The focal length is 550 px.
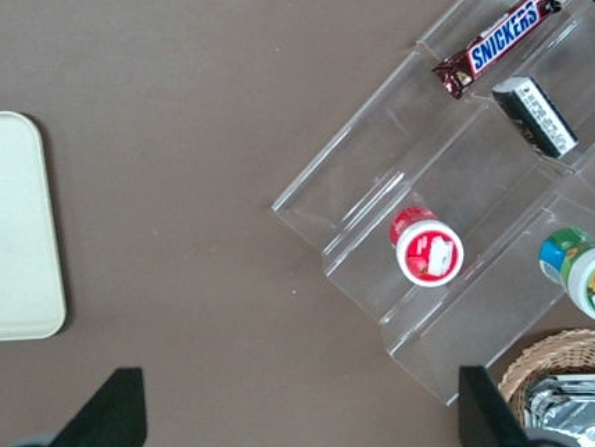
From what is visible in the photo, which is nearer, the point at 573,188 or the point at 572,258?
the point at 572,258

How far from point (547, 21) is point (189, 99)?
14.72 inches

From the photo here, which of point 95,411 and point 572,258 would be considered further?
point 572,258

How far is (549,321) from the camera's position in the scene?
24.22 inches

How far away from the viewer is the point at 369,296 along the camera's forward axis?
0.587 meters

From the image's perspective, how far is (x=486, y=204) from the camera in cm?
58.5

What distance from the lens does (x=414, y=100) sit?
1.845ft

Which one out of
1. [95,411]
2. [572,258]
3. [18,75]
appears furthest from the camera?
[18,75]

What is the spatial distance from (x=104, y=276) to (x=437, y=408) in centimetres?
41.1

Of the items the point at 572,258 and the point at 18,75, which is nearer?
the point at 572,258

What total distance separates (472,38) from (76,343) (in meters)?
0.552

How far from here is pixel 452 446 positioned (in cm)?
67.1

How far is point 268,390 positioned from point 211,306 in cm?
11.9

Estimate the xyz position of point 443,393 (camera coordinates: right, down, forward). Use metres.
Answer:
(0.143, 0.167, 0.546)

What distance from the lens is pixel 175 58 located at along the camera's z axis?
22.73 inches

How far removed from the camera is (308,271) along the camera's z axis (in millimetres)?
620

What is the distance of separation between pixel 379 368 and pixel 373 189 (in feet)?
0.685

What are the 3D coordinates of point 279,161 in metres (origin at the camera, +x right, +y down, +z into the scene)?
(-0.019, -0.067, 0.595)

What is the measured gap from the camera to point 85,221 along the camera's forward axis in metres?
0.628

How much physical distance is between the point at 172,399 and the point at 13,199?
28.6 centimetres

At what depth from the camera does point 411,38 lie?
0.552 meters

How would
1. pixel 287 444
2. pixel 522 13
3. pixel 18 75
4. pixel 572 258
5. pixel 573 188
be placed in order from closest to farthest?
pixel 572 258 → pixel 522 13 → pixel 573 188 → pixel 18 75 → pixel 287 444

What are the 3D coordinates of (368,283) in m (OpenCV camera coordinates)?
(0.075, 0.063, 0.584)
